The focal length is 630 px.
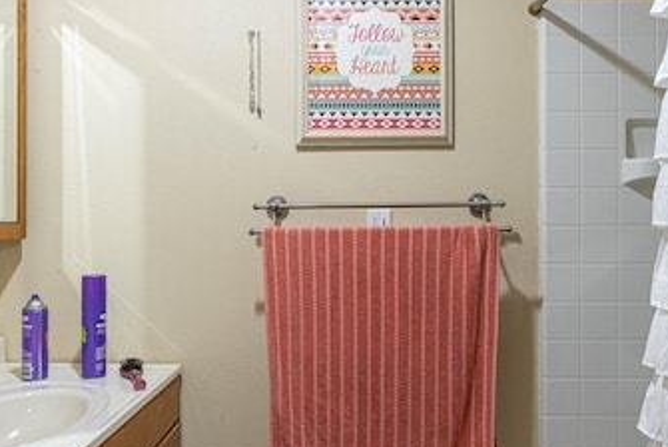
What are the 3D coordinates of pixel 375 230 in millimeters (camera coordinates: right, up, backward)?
(121, -20, -1788)

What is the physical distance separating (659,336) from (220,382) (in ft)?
4.25

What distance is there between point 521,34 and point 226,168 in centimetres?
99

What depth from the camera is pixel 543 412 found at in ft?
6.20

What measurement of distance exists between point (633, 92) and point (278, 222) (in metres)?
1.15

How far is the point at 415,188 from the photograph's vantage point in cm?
191

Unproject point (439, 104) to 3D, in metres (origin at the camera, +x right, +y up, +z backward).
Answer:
(0.32, 0.36, -1.90)

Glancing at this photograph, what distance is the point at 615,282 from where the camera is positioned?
189 cm

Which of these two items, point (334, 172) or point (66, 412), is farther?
point (334, 172)

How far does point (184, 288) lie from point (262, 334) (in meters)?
0.28

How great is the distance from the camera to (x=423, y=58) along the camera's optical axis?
1.90 m

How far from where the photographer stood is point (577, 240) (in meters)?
1.89

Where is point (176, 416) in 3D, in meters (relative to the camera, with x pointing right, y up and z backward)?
(-0.47, -0.57, -1.88)

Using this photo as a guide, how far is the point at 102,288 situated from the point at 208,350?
1.20 feet

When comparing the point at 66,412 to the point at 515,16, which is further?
the point at 515,16

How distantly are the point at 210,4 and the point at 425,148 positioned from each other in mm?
791

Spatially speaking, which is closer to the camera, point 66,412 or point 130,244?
point 66,412

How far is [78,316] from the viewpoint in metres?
1.95

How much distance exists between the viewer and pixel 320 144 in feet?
6.27

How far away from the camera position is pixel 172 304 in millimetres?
1929

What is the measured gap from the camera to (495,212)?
1.91 metres
